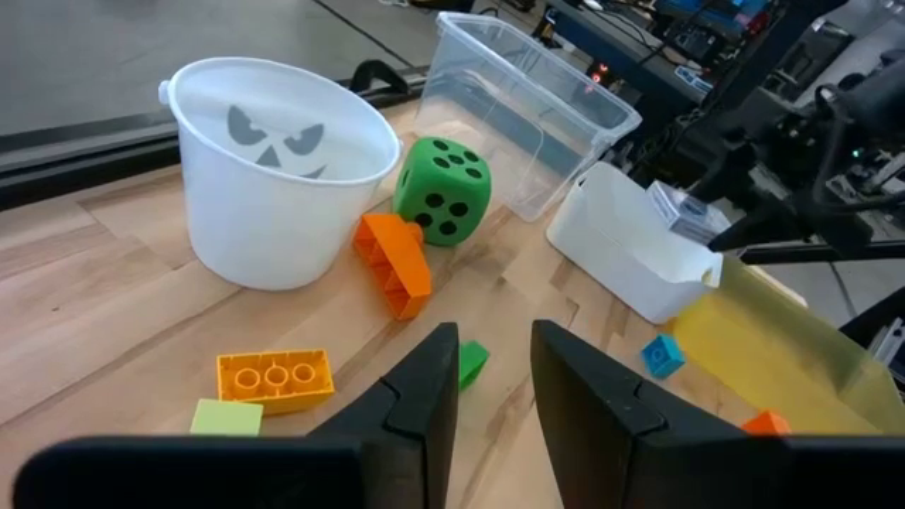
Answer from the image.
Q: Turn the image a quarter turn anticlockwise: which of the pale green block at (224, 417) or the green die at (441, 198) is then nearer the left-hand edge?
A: The green die.
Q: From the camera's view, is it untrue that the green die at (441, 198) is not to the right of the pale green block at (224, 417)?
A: Yes.
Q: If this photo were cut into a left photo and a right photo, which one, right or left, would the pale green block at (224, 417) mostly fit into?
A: Left.
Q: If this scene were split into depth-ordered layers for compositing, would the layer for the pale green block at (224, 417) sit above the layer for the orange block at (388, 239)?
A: Yes.
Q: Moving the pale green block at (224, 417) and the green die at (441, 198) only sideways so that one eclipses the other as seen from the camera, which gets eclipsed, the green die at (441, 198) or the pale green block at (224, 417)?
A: The green die.
